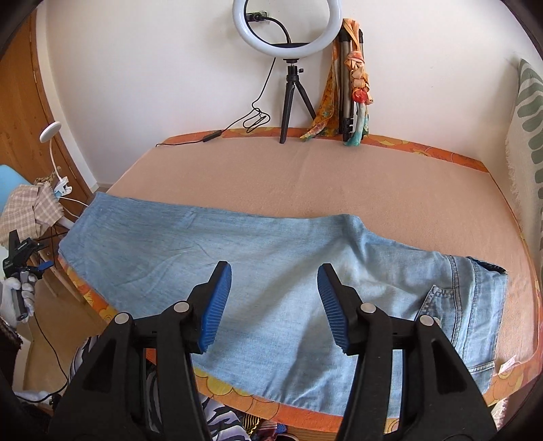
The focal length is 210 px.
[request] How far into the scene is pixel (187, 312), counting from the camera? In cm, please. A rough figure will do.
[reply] 7
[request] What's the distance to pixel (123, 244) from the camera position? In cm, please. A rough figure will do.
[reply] 32
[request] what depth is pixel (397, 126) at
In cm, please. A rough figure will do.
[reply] 47
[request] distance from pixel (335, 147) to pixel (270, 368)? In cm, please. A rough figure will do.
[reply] 47
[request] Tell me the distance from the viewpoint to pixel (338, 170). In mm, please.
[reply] 407
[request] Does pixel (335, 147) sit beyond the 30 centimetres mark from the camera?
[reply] Yes.
